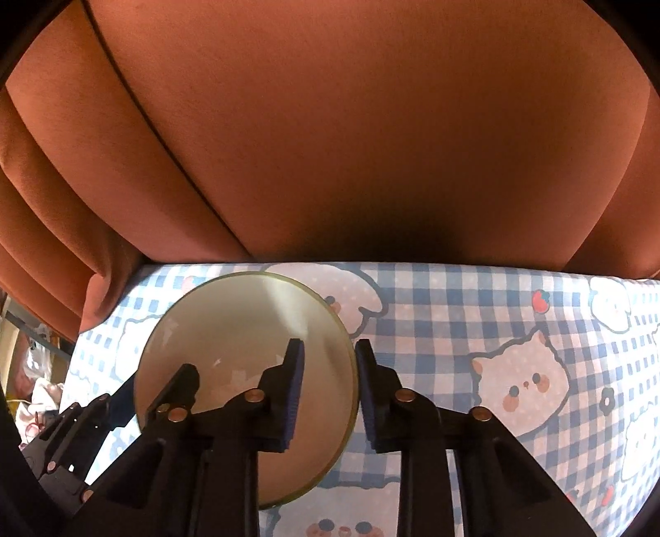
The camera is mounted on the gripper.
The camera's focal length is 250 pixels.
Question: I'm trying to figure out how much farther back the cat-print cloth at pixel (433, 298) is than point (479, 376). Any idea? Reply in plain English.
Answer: 4.0 cm more distance.

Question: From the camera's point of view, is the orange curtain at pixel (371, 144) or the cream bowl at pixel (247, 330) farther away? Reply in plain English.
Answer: The cream bowl.

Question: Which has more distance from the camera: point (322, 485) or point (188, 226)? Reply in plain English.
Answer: It would be point (188, 226).

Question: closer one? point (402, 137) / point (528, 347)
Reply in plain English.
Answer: The closer one is point (402, 137).

